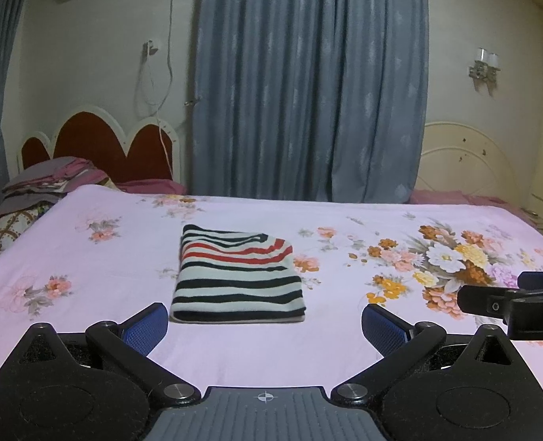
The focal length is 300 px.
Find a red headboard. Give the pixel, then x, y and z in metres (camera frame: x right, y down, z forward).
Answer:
[108,147], at (-1.159, -0.532, 1.842)

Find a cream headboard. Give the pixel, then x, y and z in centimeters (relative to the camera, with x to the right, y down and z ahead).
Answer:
(468, 159), at (168.5, -54.1, 210.0)

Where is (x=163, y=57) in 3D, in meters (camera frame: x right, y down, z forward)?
(-0.735, -1.140, 1.731)

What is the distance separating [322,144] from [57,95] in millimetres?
2037

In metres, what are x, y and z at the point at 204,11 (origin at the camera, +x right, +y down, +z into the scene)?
(-0.439, -1.409, 1.585)

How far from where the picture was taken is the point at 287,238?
0.77 metres

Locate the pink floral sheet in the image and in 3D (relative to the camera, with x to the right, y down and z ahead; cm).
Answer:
[108, 262], at (-35.9, 8.9, 57.7)

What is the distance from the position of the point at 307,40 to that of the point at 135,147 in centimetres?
137.9

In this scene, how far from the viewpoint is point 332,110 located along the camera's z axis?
6.015 ft

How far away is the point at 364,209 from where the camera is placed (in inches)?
39.22

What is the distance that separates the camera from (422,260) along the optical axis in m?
0.71

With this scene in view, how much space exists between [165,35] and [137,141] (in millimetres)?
796

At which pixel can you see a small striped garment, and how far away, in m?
(237, 276), 0.555 m

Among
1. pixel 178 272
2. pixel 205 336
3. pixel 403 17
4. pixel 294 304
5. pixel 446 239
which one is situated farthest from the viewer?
pixel 403 17

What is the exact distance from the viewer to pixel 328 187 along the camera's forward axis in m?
1.98

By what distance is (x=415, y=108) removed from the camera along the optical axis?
5.885 ft

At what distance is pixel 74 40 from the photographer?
62.18 inches

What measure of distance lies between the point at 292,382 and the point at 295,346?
7.3 centimetres

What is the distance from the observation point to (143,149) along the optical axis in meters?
1.89

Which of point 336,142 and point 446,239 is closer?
point 446,239

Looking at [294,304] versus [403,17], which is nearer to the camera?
[294,304]
